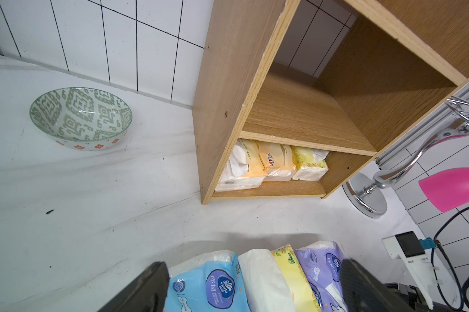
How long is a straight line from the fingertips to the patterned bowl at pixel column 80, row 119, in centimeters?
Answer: 38.2 cm
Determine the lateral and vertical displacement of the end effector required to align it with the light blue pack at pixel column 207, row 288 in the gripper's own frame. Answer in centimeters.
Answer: left by 5.0 cm; down by 13.7 cm
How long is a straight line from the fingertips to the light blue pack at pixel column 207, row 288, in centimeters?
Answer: 16.2 cm
